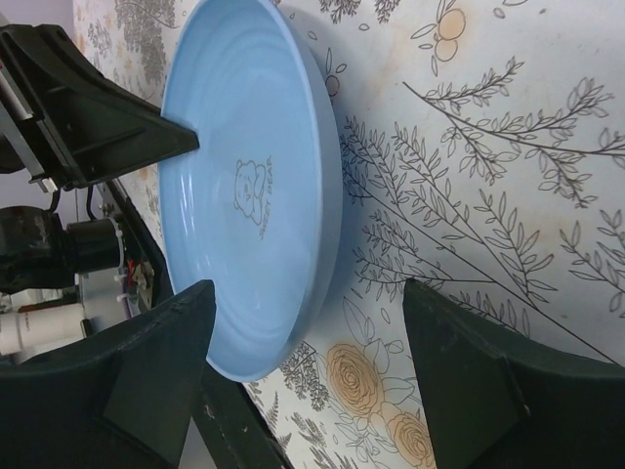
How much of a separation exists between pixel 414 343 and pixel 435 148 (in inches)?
2.82

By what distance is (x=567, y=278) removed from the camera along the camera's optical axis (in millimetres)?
116

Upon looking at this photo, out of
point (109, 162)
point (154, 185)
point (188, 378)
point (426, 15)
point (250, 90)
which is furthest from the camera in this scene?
point (154, 185)

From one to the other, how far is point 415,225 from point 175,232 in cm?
19.0

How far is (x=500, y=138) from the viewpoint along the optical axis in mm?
124

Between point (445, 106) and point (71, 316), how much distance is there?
98.0 cm

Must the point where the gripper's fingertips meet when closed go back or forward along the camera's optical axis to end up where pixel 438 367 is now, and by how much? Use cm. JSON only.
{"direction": "back", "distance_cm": 4.3}

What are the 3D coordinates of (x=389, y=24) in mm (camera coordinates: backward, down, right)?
(-149, -84, 30)

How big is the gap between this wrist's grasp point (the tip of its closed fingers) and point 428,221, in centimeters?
5.3

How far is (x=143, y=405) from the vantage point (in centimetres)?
8.6

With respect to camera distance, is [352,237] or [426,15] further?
[352,237]

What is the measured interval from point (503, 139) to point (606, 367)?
0.08m

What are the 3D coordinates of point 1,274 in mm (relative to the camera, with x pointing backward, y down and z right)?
(-373, 35, -306)

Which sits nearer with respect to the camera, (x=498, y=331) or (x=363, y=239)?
(x=498, y=331)

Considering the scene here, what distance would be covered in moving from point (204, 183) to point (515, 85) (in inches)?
8.20

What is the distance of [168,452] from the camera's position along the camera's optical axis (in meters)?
0.10

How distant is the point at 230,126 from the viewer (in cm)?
23.8

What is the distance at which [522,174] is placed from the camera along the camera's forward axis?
0.12 m

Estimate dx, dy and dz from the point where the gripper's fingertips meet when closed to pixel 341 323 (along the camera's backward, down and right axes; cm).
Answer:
(-5.0, 2.5, 1.6)

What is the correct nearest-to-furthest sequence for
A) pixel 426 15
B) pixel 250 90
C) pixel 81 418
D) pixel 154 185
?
pixel 81 418, pixel 426 15, pixel 250 90, pixel 154 185

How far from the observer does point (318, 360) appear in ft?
0.72

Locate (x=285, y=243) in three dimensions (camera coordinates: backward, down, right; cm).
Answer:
(-20.6, 0.3, -1.5)

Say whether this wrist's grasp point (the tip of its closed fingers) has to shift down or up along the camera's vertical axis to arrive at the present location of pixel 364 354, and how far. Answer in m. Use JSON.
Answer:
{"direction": "down", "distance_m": 0.038}

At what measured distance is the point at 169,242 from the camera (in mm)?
279

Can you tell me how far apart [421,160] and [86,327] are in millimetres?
914

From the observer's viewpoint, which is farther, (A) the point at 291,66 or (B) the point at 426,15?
(A) the point at 291,66

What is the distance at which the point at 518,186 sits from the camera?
123 mm
